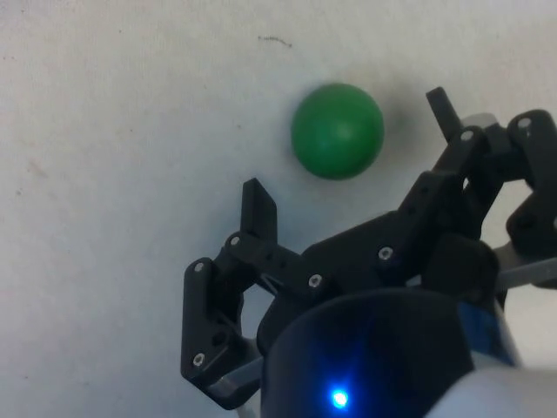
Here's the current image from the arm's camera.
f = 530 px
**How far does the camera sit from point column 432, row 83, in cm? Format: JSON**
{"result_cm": 26.5}

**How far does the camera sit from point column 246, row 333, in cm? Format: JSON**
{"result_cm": 36.2}

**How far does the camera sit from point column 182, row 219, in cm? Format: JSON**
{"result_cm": 29.5}

